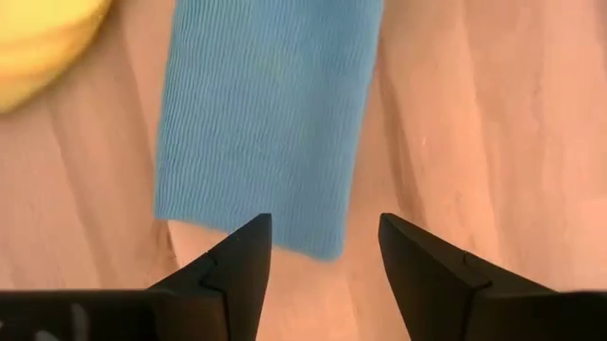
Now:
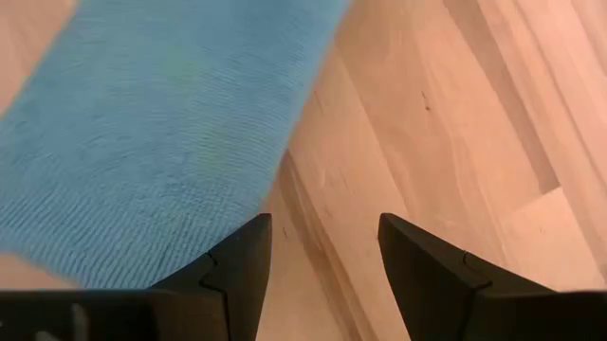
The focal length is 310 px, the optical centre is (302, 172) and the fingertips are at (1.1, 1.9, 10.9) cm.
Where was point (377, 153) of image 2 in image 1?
[476, 128]
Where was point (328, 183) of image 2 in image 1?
[428, 146]
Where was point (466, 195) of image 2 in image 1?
[546, 178]
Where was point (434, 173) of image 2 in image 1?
[523, 154]
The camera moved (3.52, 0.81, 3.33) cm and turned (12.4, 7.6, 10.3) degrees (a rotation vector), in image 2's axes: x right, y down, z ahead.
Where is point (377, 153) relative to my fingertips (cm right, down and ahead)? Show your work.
In image 1: (476, 128)
Lens distortion: small
Corrected for the turn = (476, 128) rotated by (-12.4, -7.6, -10.3) degrees = (419, 171)
Shift in x = 419 - 377 = 42 px
Pixels from centre = 419 - 302 = 117 px
Depth = (focal length * move right - pixels from centre * move ahead) / shift = (310 * 3.52 - 117 * 3.33) / 42 = (1091.2 - 389.61) / 42 = 701.59 / 42 = 16.7 cm
Right of the camera = (x - centre x) * depth / focal length = (377 - 302) * 16.7 / 310 = 4.0 cm
Down from the camera = (y - centre y) * depth / focal length = (153 - 172) * 16.7 / 310 = -1.0 cm
Offset = (right, down, depth) - fingertips = (4.0, -1.0, 16.7) - (1.1, 1.9, 10.9) = (2.9, -2.9, 5.8) cm
Between the fingers? no
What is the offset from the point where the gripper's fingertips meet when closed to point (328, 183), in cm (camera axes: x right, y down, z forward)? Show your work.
In image 1: (428, 146)
Lens distortion: small
Corrected for the turn = (428, 146) rotated by (-12.4, -7.6, -10.3) degrees = (382, 195)
Shift in x = 382 - 328 = 54 px
Pixels from centre = 382 - 302 = 80 px
Depth = (focal length * move right - pixels from centre * move ahead) / shift = (310 * 3.52 - 80 * 3.33) / 54 = (1091.2 - 266.4) / 54 = 824.8 / 54 = 15.3 cm
Right of the camera = (x - centre x) * depth / focal length = (328 - 302) * 15.3 / 310 = 1.3 cm
Down from the camera = (y - centre y) * depth / focal length = (183 - 172) * 15.3 / 310 = 0.5 cm
Offset = (right, down, depth) - fingertips = (1.3, 0.5, 15.3) - (1.1, 1.9, 10.9) = (0.2, -1.4, 4.4) cm
Between the fingers? no
